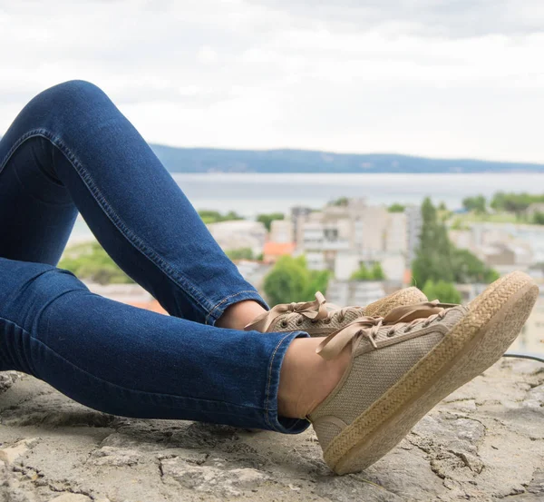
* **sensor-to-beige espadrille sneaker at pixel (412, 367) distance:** 90 cm
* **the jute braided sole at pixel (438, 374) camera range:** 88 cm
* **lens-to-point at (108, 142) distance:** 108 cm
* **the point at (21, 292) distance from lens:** 102 cm
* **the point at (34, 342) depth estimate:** 100 cm
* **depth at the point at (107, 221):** 106 cm
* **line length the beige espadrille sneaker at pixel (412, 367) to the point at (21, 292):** 42 cm
